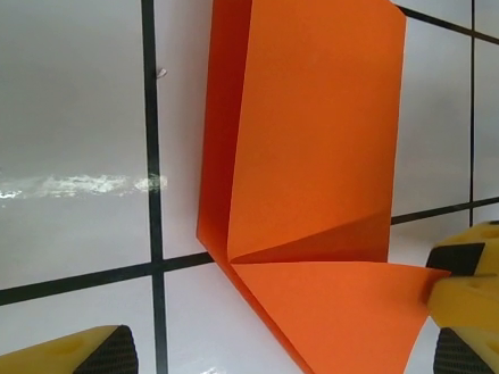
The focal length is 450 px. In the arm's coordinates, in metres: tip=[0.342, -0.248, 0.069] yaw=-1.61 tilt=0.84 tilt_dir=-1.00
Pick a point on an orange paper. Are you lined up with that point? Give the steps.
Orange paper: pixel (305, 72)
Spot straight below the gripper: (155, 292)
Error right in the picture ≈ 0.052 m
Error up in the picture ≈ 0.072 m
Picture right, in the arm's axes = (cos(yaw), sin(yaw)) = (cos(-1.61), sin(-1.61)) = (-0.039, -0.999)
Picture up, in the arm's axes = (-sin(yaw), cos(yaw)) = (0.999, -0.039)
Move = error right × picture right + error up × picture up = 0.052 × (-0.039, -0.999) + 0.072 × (0.999, -0.039) = (0.070, -0.055) m
Target = tip + move = (0.342, -0.248) + (0.070, -0.055) = (0.412, -0.303) m
Length of the move = √(0.070² + (-0.055)²) = 0.089 m
Lined up (within 0.02 m)? 0.089 ≥ 0.02, so no
